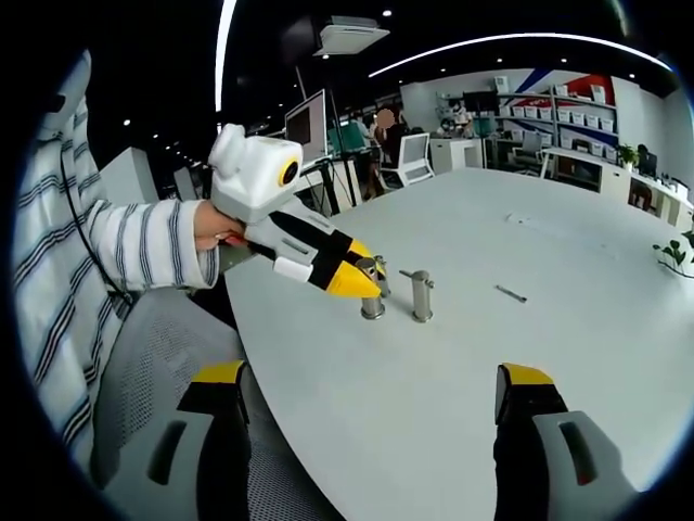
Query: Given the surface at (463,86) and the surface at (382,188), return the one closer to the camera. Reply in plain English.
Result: The nearer one is the surface at (382,188).
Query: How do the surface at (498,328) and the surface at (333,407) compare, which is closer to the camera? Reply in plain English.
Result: Going with the surface at (333,407).
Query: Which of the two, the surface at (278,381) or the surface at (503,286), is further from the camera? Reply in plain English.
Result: I'd go with the surface at (503,286).
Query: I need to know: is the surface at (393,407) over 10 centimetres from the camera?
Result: yes
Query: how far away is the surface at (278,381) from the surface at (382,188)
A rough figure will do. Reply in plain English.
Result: ~231 centimetres
